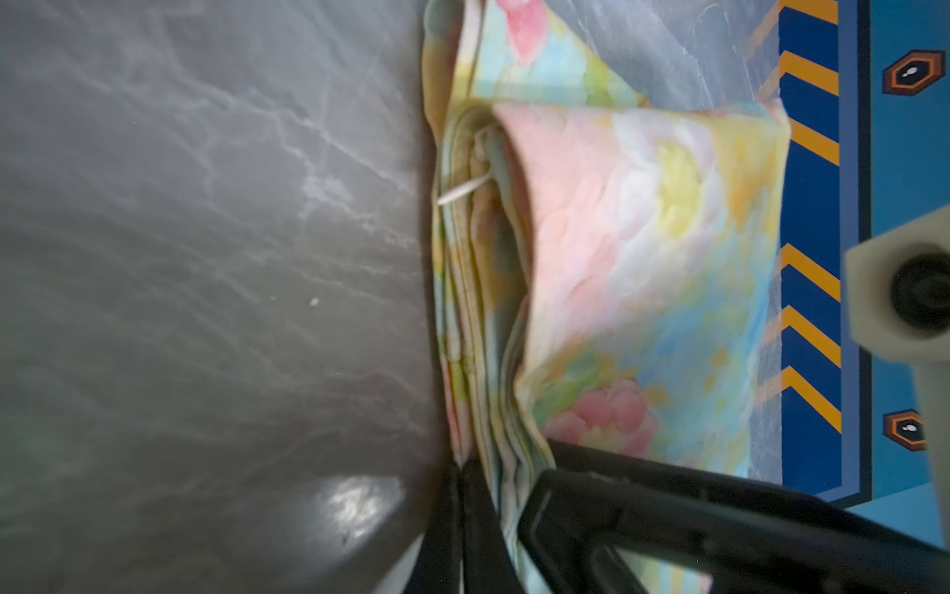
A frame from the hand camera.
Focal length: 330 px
Prompt: How far is the cloth at (x=605, y=258) from the end of the gripper fingers? Reply in plain English.
Response: Around 71 millimeters to the cloth at (x=605, y=258).

